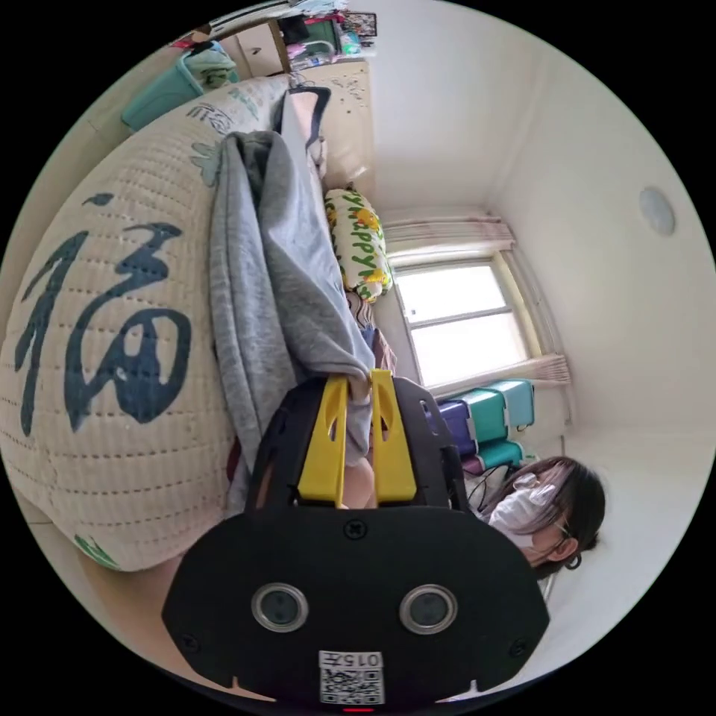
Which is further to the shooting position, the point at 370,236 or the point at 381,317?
the point at 381,317

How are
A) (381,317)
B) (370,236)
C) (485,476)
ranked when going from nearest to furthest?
(485,476), (370,236), (381,317)

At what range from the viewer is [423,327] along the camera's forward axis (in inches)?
88.04

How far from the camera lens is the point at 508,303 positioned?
2.201 m

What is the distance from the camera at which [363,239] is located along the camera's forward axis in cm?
153.7

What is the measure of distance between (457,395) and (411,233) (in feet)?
6.002

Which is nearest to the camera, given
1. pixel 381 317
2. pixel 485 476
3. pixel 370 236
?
pixel 485 476

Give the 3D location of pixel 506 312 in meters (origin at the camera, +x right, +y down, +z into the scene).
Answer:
(1.833, -0.663, 2.196)

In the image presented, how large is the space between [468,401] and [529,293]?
72.67 inches

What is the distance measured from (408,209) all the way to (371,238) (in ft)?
3.969

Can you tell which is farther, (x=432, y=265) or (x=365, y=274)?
(x=432, y=265)

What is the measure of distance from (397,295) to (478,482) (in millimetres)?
1827

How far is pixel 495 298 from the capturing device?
225.4 cm

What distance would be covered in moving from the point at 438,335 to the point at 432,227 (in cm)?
129.5

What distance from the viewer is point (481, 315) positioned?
221.3cm

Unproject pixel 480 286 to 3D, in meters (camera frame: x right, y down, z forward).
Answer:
(1.531, -0.994, 2.297)

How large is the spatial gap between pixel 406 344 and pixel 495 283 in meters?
1.589

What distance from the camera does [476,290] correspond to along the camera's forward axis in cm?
229.0

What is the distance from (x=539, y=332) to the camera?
6.404ft

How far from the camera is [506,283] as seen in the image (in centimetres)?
222.7

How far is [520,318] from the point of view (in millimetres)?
2139

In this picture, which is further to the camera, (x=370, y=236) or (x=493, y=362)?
(x=493, y=362)

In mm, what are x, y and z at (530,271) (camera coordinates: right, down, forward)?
(2145, -1182, 1954)
